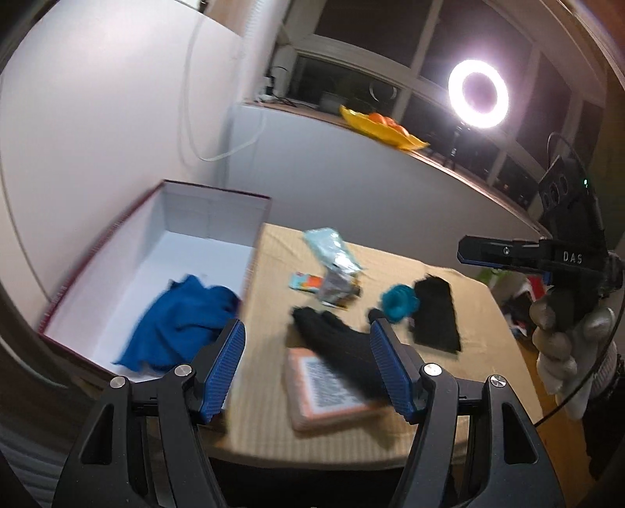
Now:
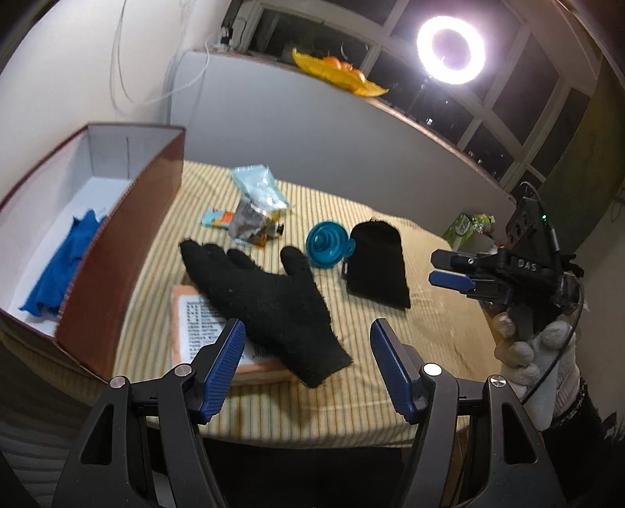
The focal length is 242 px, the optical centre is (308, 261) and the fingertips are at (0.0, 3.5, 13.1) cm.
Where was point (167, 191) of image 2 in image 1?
[258, 257]
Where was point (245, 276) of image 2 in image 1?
[347, 336]
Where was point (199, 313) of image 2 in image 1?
[320, 372]
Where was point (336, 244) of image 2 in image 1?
[404, 302]
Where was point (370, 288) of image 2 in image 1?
[430, 337]
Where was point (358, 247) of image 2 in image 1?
[421, 304]
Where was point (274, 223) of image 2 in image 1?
[354, 286]
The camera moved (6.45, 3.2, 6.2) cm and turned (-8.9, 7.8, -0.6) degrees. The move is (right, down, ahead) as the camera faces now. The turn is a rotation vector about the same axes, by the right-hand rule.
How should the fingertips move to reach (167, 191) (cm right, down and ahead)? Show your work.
Match in image 1: (258, 257)
Lens distortion: too large to triangulate
Depth by eye ≈ 26.8 cm
Right of the camera ≈ -18.4 cm
Down from the camera ≈ -9.1 cm
From the fingertips = (right, down, depth) - fingertips = (-18.4, -9.1, 26.8) - (0.0, 3.5, 13.1) = (-18.4, -12.6, 13.7) cm
Is that point where the fingertips would close? no
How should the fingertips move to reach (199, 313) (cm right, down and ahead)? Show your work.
Match in image 1: (320, 372)
Lens distortion: too large to triangulate
Depth by eye ≈ 17.3 cm
Right of the camera ≈ -8.6 cm
Down from the camera ≈ 4.1 cm
From the fingertips = (right, down, depth) - fingertips = (-8.6, 4.1, 17.3) - (0.0, 3.5, 13.1) = (-8.6, 0.6, 4.2) cm
Is that point where the fingertips would close? no
